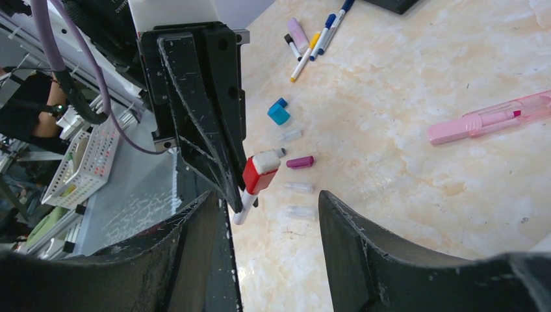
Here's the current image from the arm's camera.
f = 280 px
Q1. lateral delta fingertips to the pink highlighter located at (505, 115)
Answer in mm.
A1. 226 mm to the right

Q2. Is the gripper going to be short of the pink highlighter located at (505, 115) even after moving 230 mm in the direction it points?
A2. No

